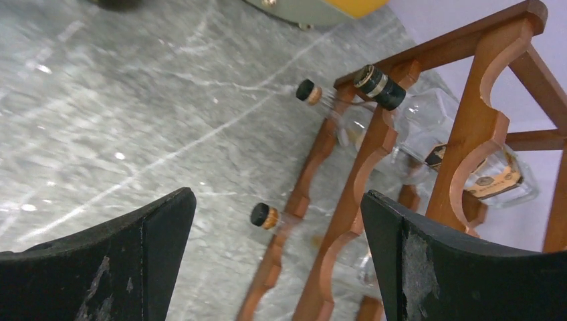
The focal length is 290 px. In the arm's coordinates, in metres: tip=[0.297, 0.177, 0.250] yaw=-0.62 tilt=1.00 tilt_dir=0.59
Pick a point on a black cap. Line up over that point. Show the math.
Black cap: at (259, 215)
Going straight down, the gripper lands at: (192, 180)
Gap right in the picture ≈ 0.066 m
Gap up in the picture ≈ -0.041 m
Picture right, in the arm's axes = (cos(yaw), sin(yaw)) = (cos(-0.62), sin(-0.62)) = (0.814, -0.581)
Picture up, in the arm's axes = (-sin(yaw), cos(yaw)) = (0.581, 0.814)
Move = gap right × picture right + gap up × picture up = 0.066 × (0.814, -0.581) + (-0.041) × (0.581, 0.814) = (0.030, -0.072) m
Target = tip + move = (0.297, 0.177) + (0.030, -0.072) = (0.327, 0.105) m
Length of the move = √(0.030² + (-0.072)²) = 0.078 m
Lined up already (within 0.02 m)? 0.078 ≥ 0.02, so no
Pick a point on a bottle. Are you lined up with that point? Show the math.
Bottle: at (501, 184)
Going straight down, the gripper lands at: (192, 180)
Gap right in the picture ≈ 0.332 m
Gap up in the picture ≈ -0.006 m
Picture right, in the arm's axes = (cos(yaw), sin(yaw)) = (cos(-0.62), sin(-0.62)) = (0.814, -0.581)
Picture up, in the arm's axes = (-sin(yaw), cos(yaw)) = (0.581, 0.814)
Move = gap right × picture right + gap up × picture up = 0.332 × (0.814, -0.581) + (-0.006) × (0.581, 0.814) = (0.267, -0.198) m
Target = tip + move = (0.297, 0.177) + (0.267, -0.198) = (0.564, -0.021) m
Length of the move = √(0.267² + (-0.198)²) = 0.332 m
Lined up (within 0.02 m)? 0.332 ≥ 0.02, so no
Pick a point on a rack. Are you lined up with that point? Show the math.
Rack: at (495, 39)
Going straight down, the gripper lands at: (192, 180)
Gap right in the picture ≈ 0.216 m
Gap up in the picture ≈ 0.128 m
Picture right, in the arm's axes = (cos(yaw), sin(yaw)) = (cos(-0.62), sin(-0.62)) = (0.814, -0.581)
Picture up, in the arm's axes = (-sin(yaw), cos(yaw)) = (0.581, 0.814)
Move = gap right × picture right + gap up × picture up = 0.216 × (0.814, -0.581) + 0.128 × (0.581, 0.814) = (0.250, -0.021) m
Target = tip + move = (0.297, 0.177) + (0.250, -0.021) = (0.547, 0.156) m
Length of the move = √(0.250² + (-0.021)²) = 0.251 m
Lined up (within 0.02 m)? 0.251 ≥ 0.02, so no
